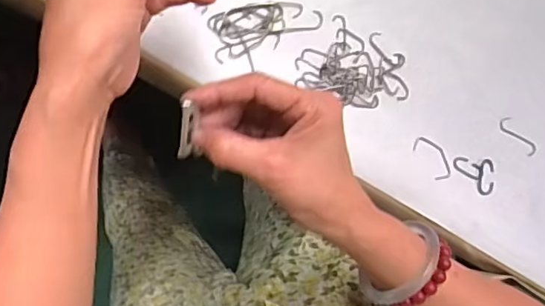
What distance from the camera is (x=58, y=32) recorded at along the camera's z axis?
32.0 centimetres

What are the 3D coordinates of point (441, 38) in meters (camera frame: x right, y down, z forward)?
(0.145, -0.099, 0.468)

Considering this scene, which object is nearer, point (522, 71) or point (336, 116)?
point (336, 116)

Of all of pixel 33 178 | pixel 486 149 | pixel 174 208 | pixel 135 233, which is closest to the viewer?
pixel 33 178

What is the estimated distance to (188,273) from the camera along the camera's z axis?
25.91 inches

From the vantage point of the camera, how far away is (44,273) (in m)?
0.33

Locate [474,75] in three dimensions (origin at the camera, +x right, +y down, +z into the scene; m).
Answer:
(0.175, -0.068, 0.470)

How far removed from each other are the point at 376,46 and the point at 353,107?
0.06 metres

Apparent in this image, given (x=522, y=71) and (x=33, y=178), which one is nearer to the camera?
(x=33, y=178)

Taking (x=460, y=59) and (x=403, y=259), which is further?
(x=460, y=59)

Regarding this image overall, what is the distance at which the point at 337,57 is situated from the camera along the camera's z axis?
46.5 cm

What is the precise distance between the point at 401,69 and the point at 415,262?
18.8 centimetres

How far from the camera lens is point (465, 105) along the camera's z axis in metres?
0.46

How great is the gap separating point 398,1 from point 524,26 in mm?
114

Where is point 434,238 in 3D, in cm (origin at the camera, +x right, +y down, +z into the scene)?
(10.9, 5.7, 36.0)

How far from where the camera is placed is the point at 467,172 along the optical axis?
0.46 meters

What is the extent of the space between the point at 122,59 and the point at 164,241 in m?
0.44

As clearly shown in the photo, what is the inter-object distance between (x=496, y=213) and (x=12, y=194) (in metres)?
0.36

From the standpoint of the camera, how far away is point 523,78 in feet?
1.54

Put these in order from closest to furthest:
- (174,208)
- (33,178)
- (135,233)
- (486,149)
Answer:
(33,178)
(486,149)
(135,233)
(174,208)

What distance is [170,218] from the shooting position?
0.82m

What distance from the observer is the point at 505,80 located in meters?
0.47

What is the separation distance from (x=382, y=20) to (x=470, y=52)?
8.3 centimetres
